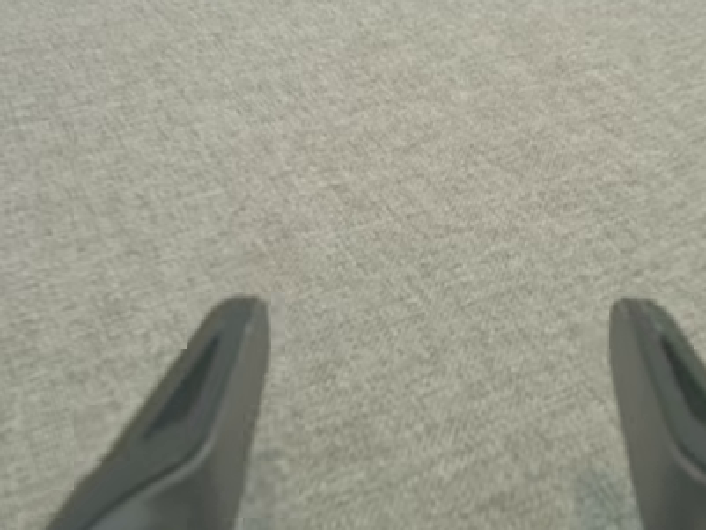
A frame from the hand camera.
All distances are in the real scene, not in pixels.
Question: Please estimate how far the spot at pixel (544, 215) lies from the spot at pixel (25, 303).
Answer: 9.1 cm

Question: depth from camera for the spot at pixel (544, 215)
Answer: 15.8 cm

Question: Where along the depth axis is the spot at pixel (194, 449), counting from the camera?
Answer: 8.0 cm

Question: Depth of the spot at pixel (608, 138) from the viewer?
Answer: 17.9 cm

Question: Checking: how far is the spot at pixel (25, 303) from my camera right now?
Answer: 13.8 cm

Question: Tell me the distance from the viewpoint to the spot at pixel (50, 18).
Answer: 21.8 cm

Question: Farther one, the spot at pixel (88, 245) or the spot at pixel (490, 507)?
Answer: the spot at pixel (88, 245)

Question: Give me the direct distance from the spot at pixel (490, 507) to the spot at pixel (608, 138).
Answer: 9.6 cm

